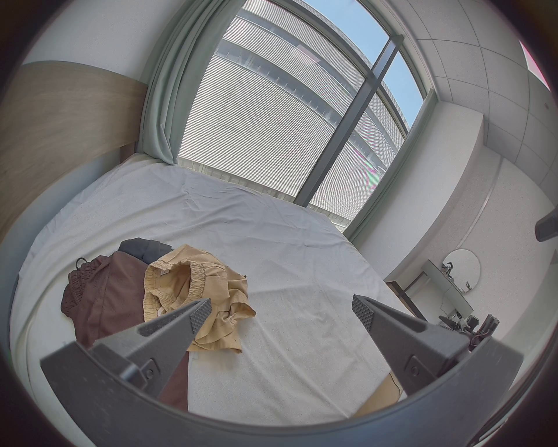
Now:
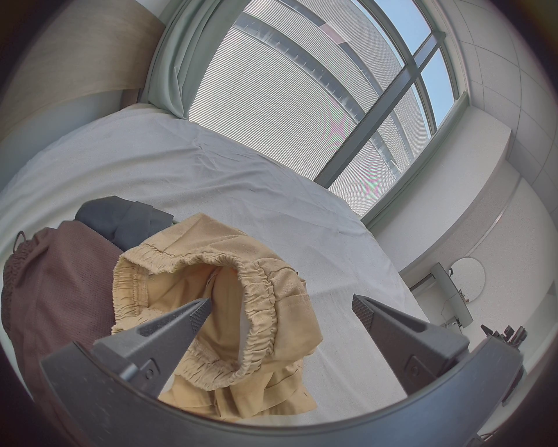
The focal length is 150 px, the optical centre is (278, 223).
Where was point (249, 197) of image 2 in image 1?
[222, 228]
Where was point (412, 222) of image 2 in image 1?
[395, 225]
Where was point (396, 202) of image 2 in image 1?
[377, 208]
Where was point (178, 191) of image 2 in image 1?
[173, 230]
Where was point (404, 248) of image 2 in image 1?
[391, 250]
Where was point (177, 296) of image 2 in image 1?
[173, 283]
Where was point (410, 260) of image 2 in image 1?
[398, 262]
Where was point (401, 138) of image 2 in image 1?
[371, 149]
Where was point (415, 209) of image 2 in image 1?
[396, 212]
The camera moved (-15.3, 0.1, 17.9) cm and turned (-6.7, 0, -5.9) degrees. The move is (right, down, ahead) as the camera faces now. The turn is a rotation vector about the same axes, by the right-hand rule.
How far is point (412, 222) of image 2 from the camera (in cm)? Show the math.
Same point in image 1: (395, 225)
Lens distortion: too large to triangulate
Estimated depth ~ 152.1 cm
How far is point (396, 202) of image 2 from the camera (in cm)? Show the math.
Same point in image 1: (377, 208)
Lens distortion: too large to triangulate
Estimated depth ~ 170.5 cm
